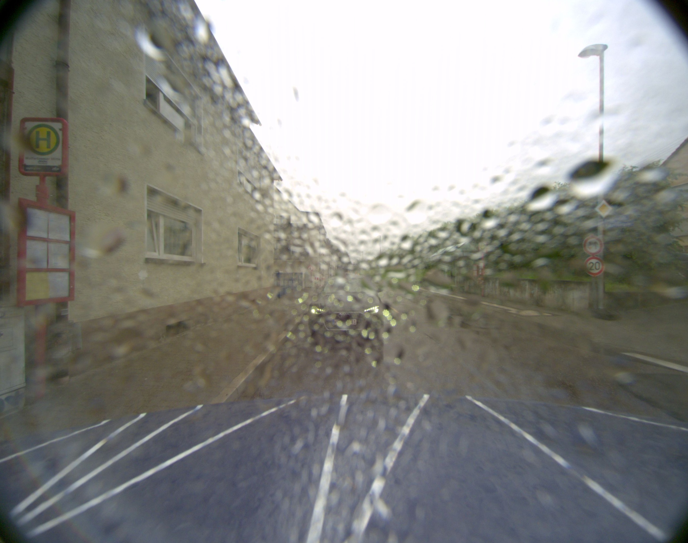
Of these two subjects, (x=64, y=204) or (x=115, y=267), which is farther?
(x=115, y=267)

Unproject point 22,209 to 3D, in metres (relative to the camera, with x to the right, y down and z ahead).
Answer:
(-3.31, -0.67, 2.47)

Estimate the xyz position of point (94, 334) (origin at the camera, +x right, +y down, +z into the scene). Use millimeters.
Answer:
(-3654, 880, 3523)

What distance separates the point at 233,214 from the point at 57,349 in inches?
239

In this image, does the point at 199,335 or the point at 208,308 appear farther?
the point at 208,308

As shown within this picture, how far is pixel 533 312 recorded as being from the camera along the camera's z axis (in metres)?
8.94

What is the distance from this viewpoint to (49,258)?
266 centimetres

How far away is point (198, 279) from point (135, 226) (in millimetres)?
2090

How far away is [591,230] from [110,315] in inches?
579

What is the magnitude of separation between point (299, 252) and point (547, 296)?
22.6 meters

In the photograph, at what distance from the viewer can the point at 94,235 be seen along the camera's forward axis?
355 centimetres

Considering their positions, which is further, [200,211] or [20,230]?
[200,211]

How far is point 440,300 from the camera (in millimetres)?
14020

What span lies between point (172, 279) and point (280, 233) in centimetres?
2290

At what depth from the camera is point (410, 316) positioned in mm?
9053

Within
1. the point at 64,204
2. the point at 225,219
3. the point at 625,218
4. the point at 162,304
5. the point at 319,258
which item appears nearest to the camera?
the point at 64,204

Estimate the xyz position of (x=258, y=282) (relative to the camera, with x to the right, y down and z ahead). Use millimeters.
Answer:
(-3747, 369, 10377)

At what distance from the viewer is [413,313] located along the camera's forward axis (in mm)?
9568

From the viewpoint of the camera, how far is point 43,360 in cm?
257

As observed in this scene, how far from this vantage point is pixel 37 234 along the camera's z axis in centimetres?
254

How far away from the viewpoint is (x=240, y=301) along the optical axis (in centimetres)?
848

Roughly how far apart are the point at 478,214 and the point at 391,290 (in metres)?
8.60

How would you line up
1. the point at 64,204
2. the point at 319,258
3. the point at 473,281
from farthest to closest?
the point at 319,258, the point at 473,281, the point at 64,204
